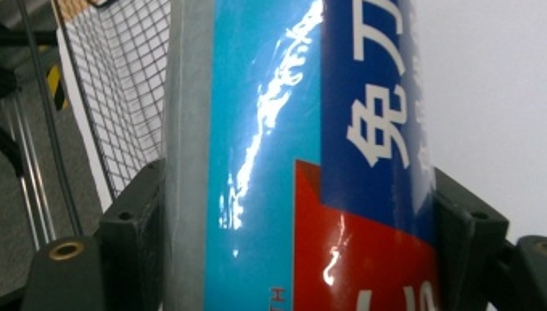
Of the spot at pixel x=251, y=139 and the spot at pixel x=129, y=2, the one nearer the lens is the spot at pixel x=251, y=139.
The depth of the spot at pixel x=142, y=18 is 0.34 m.
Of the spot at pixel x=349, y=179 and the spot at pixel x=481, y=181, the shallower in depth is the spot at pixel x=349, y=179.
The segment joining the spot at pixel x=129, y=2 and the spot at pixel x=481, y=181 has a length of 0.35 m.
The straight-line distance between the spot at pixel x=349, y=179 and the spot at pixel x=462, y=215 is 0.03 m.
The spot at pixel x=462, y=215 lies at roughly 0.07 m from the camera.
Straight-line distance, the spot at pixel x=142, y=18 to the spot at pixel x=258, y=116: 0.33 m.
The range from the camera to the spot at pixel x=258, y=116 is 0.06 m.
